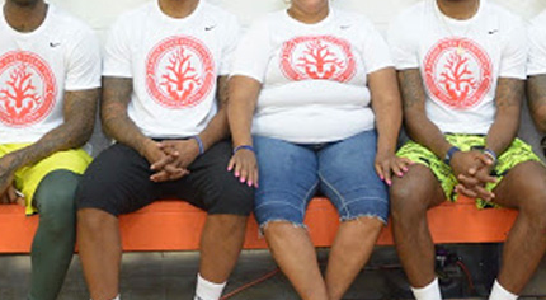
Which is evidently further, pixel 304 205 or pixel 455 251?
pixel 455 251

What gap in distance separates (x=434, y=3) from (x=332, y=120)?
641 millimetres

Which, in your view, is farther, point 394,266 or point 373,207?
point 394,266

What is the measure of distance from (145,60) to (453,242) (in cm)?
123

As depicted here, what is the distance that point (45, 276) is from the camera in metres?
2.72

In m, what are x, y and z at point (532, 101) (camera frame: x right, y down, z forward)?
(0.92, -0.17, 3.05)

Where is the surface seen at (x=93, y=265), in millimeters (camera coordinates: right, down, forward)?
(-536, 344, 2663)

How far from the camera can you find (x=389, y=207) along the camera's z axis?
2.71m

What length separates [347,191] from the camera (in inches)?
107

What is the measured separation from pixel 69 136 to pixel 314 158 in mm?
826

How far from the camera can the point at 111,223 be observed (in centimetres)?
268

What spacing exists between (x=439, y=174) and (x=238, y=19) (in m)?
0.99

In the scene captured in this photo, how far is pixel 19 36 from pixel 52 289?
0.91m

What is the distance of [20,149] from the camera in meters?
2.94

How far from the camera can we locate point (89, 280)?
2675 mm

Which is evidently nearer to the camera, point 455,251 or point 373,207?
point 373,207

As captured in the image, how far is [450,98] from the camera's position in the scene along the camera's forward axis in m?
3.03

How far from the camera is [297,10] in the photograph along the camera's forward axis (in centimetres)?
303

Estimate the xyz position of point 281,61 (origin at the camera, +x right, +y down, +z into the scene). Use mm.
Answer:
(29, -298, 2947)

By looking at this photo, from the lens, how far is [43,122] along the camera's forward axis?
3.08 meters

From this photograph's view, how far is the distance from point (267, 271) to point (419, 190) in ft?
3.09
